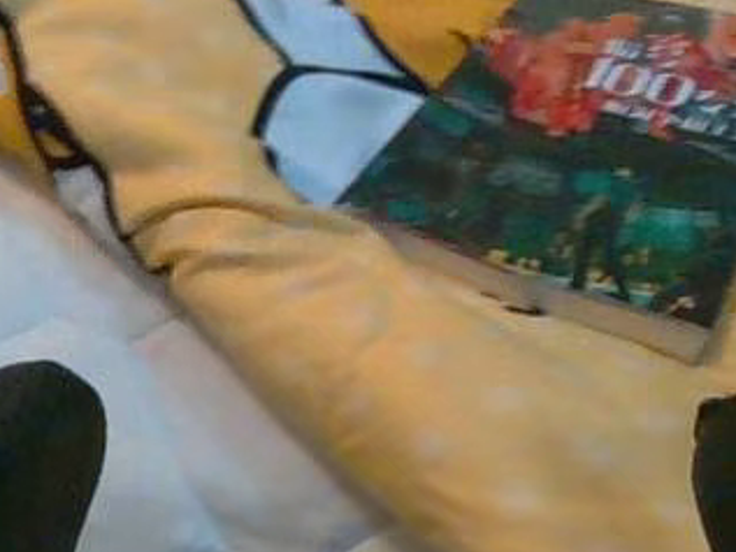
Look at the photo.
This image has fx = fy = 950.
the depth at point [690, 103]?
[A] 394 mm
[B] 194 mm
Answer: [A] 394 mm
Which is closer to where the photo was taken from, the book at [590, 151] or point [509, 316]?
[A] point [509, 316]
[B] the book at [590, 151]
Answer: [A] point [509, 316]
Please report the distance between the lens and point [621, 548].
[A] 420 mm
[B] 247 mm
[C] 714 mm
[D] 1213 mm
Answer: [B] 247 mm
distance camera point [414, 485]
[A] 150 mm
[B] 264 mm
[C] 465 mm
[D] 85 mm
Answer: [B] 264 mm
